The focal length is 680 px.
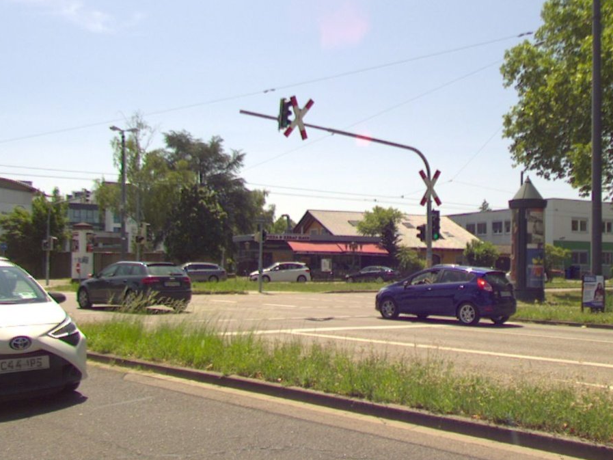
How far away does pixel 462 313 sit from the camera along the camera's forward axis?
647 inches

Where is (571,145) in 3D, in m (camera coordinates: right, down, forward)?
(12.35, -3.82, 30.70)

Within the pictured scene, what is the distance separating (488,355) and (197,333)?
13.6 ft

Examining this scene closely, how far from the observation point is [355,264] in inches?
2611

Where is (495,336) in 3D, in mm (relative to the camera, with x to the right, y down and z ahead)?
(3534, 1924, 12335)

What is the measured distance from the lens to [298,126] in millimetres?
20557

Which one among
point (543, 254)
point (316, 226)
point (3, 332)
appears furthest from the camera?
point (316, 226)

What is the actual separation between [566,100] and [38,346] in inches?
1135

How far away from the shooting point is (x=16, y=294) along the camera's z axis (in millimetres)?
8454

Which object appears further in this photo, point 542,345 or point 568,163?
point 568,163

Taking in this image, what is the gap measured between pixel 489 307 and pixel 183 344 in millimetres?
9181

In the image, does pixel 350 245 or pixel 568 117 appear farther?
pixel 350 245

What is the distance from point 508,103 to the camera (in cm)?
3496

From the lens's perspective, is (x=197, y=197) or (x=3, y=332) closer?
(x=3, y=332)

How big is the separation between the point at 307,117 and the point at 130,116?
131ft

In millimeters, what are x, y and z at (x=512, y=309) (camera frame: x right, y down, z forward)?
(4815, 1793, 15390)

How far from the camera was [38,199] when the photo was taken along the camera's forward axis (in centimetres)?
6128

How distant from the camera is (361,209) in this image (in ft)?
260

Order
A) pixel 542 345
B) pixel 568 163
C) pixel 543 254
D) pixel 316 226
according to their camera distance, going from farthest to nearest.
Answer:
pixel 316 226
pixel 568 163
pixel 543 254
pixel 542 345

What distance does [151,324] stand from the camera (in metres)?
10.5

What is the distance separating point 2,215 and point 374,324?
2109 inches

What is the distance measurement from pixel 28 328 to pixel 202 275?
37.8ft

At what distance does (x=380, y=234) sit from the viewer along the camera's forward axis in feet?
218
